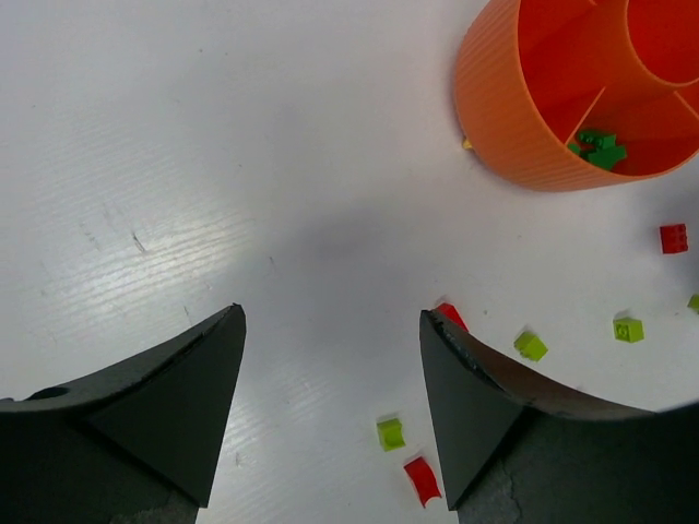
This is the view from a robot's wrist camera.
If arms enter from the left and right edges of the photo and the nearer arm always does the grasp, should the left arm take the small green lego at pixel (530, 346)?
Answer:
no
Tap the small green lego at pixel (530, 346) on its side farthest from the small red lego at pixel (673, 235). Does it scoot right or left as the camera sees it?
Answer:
right
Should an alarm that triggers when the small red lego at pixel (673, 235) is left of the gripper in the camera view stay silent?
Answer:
yes
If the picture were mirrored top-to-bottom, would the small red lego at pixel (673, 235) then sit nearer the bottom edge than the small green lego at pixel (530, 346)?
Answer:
yes
